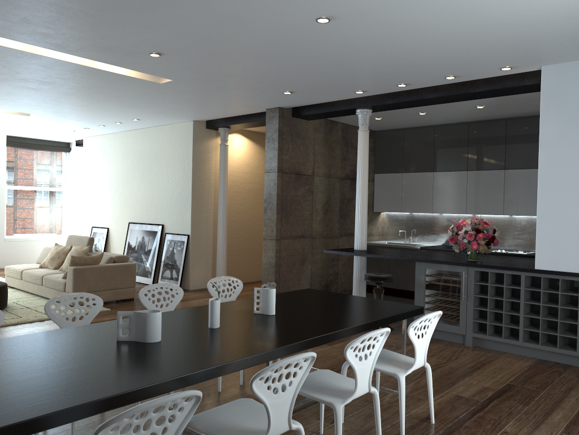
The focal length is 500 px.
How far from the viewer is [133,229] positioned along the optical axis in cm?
1000

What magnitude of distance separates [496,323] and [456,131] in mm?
3999

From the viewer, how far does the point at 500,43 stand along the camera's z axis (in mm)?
4449

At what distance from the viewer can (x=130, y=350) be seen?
263 cm

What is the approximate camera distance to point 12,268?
336 inches

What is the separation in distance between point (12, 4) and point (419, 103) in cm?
467

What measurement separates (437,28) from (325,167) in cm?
436

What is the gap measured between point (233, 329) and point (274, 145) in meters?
4.72

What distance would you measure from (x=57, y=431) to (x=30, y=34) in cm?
338

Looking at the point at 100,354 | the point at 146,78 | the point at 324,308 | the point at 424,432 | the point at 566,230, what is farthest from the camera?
the point at 146,78

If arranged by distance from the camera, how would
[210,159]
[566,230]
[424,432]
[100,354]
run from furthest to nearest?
[210,159], [566,230], [424,432], [100,354]

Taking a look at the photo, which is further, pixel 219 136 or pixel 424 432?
pixel 219 136

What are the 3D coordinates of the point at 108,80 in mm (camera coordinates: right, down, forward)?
(-2195, -1666, 6094)

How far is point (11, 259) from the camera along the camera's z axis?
1129 cm

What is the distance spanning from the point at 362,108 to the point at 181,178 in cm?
373

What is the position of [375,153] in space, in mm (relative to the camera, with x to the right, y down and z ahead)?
(1628, -1211, 9465)

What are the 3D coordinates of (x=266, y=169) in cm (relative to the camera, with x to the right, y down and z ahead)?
(-35, -73, 762)

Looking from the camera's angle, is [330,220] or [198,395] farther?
[330,220]

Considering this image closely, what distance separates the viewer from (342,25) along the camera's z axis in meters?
4.09

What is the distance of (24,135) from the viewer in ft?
37.5

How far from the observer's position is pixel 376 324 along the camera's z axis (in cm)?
349

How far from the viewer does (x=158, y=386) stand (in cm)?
216

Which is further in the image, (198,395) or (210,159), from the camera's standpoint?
(210,159)
